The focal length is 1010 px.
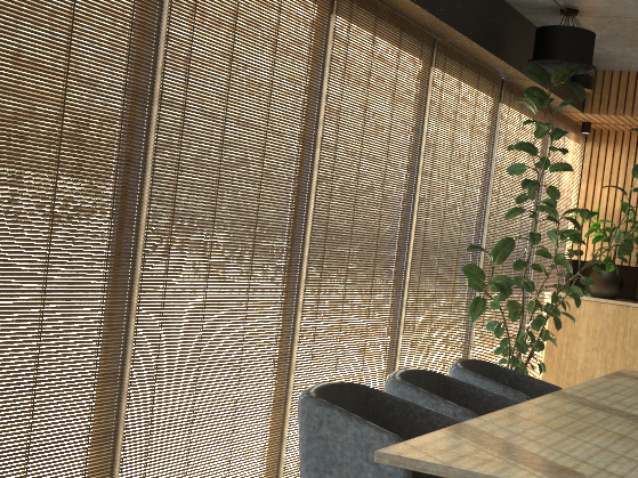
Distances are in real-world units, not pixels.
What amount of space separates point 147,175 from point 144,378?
92cm

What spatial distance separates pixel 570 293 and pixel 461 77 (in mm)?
2347

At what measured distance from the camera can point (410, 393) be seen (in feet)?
16.7

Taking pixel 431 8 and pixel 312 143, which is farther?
pixel 431 8

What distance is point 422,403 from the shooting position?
505 cm

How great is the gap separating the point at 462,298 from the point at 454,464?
4.91m

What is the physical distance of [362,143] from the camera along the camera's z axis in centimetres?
629

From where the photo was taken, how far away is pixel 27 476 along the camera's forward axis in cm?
410

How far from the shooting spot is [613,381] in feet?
19.7

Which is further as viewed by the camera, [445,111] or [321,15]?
[445,111]

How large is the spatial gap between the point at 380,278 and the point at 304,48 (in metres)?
1.80

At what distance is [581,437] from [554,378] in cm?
645

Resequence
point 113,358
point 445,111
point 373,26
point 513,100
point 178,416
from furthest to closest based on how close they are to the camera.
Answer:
point 513,100, point 445,111, point 373,26, point 178,416, point 113,358

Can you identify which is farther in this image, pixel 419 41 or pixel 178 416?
pixel 419 41

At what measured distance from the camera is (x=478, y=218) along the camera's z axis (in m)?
8.23

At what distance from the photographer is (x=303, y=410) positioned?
4386mm

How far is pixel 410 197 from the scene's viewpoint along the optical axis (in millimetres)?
7009

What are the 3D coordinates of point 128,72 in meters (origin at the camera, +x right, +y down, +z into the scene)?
(-0.82, -0.72, 4.55)

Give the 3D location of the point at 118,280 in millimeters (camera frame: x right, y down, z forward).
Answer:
(-859, 179, 4453)

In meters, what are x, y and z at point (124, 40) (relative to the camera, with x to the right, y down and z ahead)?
(-0.80, -0.82, 4.34)

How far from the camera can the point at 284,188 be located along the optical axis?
5.56 metres

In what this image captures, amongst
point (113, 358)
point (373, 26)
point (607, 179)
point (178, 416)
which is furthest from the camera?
point (607, 179)

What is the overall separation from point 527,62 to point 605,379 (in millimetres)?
2664
